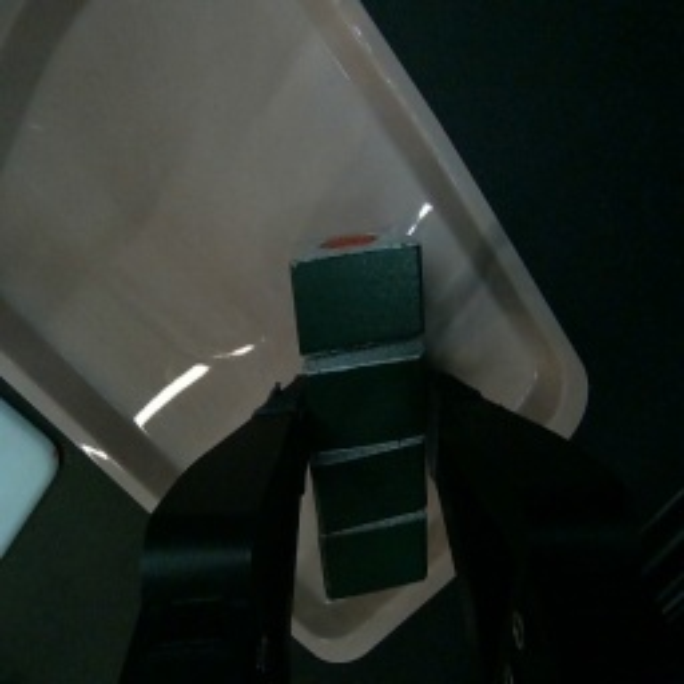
As seen in the photo, which lies farther from the camera: the point at (145, 378) or the point at (153, 100)? Tell me briefly. -> The point at (145, 378) is further away.
As seen in the photo, which lies farther from the camera: the point at (645, 468) or the point at (503, 193)? Tell me briefly. -> The point at (645, 468) is further away.
As seen in the photo, which lies farther from the camera: the point at (626, 407) or the point at (613, 65)? Tell me briefly. -> The point at (626, 407) is further away.
Along the viewing direction, how far away is the point at (62, 236)? Tell me briefly. -> I'd say 14.6 centimetres.
